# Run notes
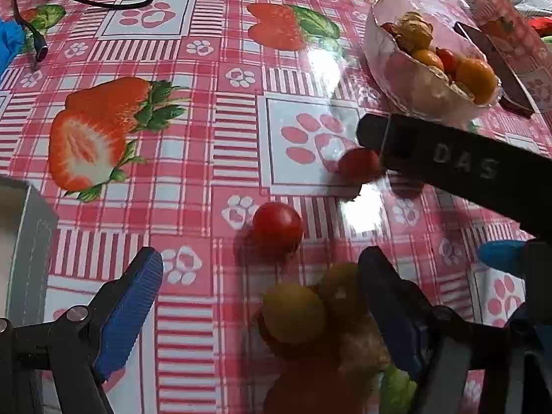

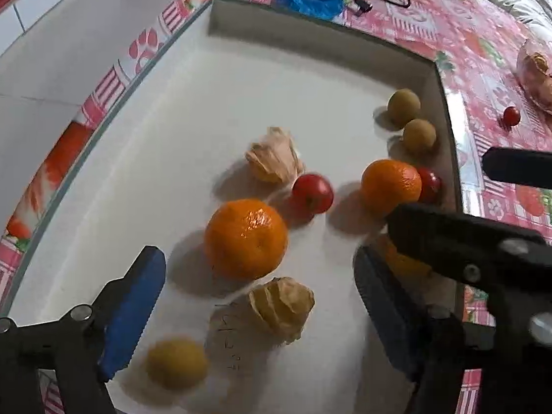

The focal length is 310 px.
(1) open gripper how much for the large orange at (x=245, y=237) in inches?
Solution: 1.5 in
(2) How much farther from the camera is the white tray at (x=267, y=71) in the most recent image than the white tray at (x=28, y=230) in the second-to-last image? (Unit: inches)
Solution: 5.4 in
